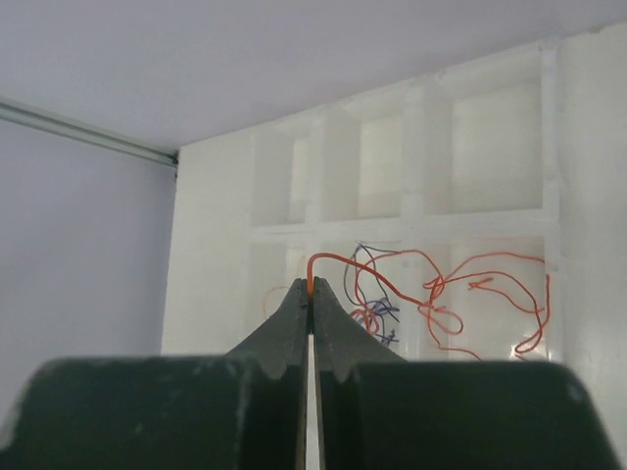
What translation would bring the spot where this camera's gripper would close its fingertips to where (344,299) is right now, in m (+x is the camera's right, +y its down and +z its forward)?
(0.037, 0.053, 0.312)

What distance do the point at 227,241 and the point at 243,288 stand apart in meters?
0.15

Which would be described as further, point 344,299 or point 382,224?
point 344,299

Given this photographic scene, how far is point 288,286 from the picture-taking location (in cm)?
55.5

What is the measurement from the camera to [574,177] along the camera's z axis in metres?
0.35

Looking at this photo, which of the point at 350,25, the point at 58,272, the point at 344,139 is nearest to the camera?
the point at 350,25

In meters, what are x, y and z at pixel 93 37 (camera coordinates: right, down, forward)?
(-0.243, -0.223, 0.415)

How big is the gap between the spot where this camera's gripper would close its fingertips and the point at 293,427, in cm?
9.5

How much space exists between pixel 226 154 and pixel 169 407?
688mm

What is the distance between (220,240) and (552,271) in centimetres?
51.2

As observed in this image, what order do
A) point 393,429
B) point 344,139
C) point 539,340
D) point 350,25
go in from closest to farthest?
point 393,429, point 539,340, point 350,25, point 344,139

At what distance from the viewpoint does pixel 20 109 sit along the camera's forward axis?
61.0 centimetres

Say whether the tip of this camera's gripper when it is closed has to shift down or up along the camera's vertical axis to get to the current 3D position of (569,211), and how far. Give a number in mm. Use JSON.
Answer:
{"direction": "up", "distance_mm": 45}

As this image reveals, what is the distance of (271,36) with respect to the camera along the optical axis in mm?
398

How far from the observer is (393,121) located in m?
0.47

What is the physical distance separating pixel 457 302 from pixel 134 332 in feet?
2.17

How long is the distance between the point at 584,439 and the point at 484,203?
1.312 ft

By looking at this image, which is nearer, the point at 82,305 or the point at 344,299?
the point at 344,299

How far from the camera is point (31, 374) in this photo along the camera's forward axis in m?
0.64

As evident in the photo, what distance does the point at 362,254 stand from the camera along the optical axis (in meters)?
0.47

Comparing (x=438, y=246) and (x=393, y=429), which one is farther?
(x=438, y=246)

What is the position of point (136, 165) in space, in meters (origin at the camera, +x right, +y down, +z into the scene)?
(-0.368, -0.154, 0.785)

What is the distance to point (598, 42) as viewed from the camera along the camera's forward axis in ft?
1.16

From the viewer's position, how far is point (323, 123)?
45.6cm

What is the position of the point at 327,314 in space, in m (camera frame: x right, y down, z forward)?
(0.004, 0.020, 0.105)

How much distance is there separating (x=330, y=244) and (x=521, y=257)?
7.67 inches

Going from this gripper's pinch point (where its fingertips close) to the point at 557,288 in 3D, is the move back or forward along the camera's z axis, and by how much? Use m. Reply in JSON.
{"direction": "forward", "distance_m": 0.142}
